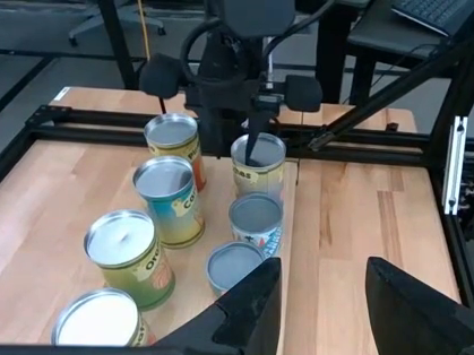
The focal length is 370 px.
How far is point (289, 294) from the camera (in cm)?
47.8
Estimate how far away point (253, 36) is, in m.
0.292
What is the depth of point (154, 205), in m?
0.405
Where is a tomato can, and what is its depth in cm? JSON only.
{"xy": [100, 321], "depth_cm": 30.1}
